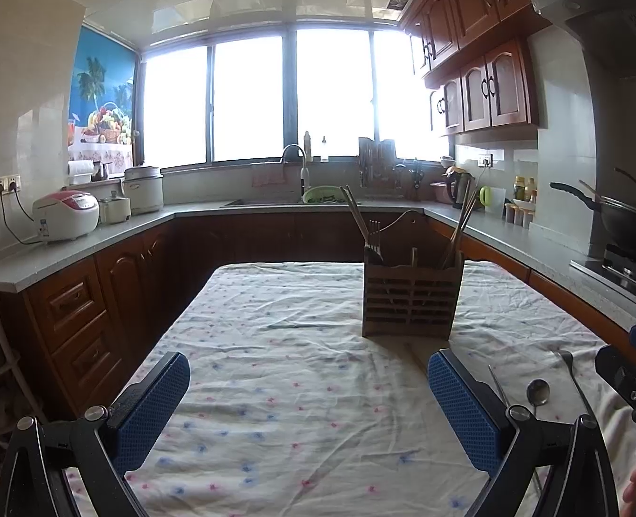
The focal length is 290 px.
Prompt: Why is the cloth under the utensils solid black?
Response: It isn't; it's white with small coloured marks.

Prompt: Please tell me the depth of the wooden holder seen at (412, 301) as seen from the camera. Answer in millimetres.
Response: 403

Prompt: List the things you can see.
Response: A brown utensil holder, chopsticks, spoons, a patterned cloth, a rice cooker, a faucet, a wok, cabinets, windows and gripper jaws.

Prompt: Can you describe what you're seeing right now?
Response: I see a kitchen with dark reddish-brown wooden cabinets, bright windows, and a cloth-covered table holding a brown utensil holder, with my gripper's two blue-padded jaws in front.

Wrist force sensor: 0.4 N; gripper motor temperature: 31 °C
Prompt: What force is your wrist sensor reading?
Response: 0.4 N

